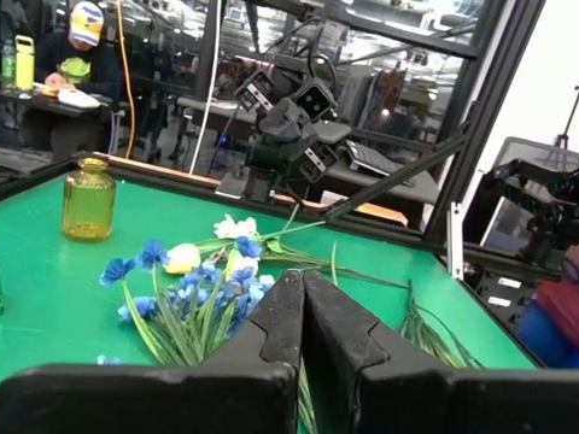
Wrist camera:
depth from camera for the surface at [60, 110]
(in feet) Answer in a sentence. The depth is 6.0 feet.
how far is the surface at [100, 130] from the surface at [110, 77] in real life
(in feet) Tell me briefly. About 1.5 feet, straight-line.
is the surface at [105, 306] more distant from the lens than the surface at [110, 77]
Yes or no? no
If you measured from the camera, would the surface at [100, 130] or the surface at [398, 70] be closer? Answer in a sentence. Pretty sure it's the surface at [100, 130].
